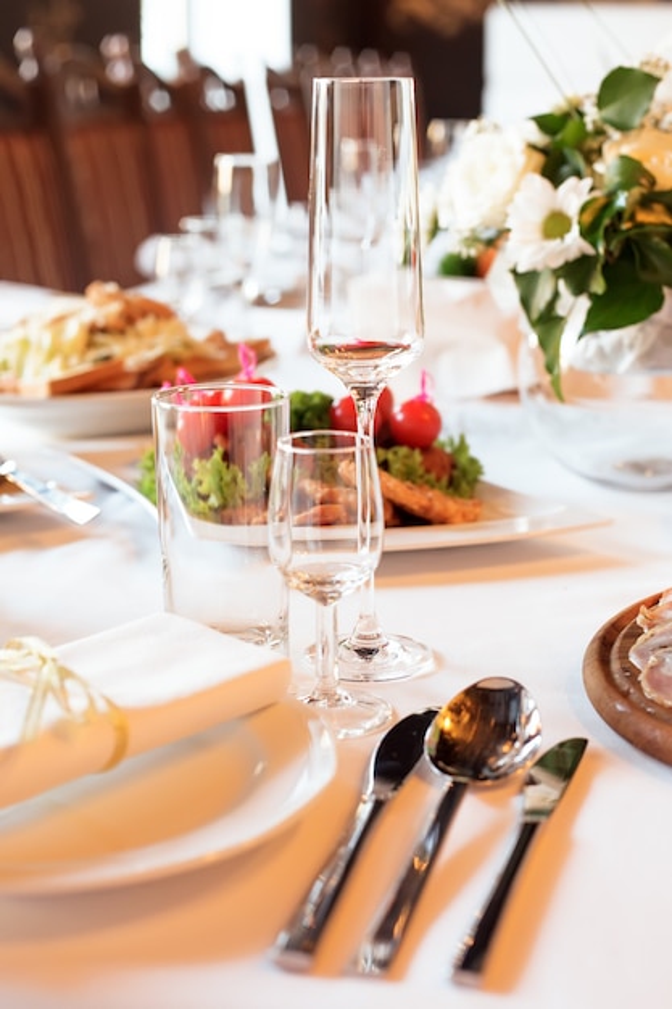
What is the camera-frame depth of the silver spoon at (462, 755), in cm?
75.8
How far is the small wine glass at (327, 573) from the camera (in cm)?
81.4
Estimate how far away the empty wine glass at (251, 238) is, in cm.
216.4
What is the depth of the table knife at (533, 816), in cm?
68.3
